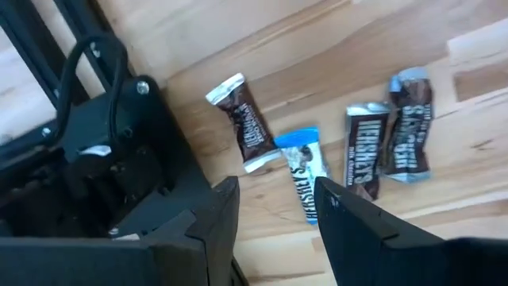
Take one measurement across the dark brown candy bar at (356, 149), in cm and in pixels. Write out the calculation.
Physical span: about 2.5 cm
Edges: (345, 149), (379, 151)
Apparent span = sqrt((379 - 345)^2 + (151 - 149)^2) = 34 px
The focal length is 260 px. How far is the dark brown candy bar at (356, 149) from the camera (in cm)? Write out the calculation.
Depth = focal length * physical span / apparent span = 260 * 2.5 / 34 = 19.1 cm
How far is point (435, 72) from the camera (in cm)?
17.4
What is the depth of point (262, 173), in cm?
22.8
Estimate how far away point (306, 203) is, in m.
0.218
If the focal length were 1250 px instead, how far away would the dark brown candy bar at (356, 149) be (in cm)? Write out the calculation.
Depth = focal length * physical span / apparent span = 1250 * 2.5 / 34 = 91.9 cm
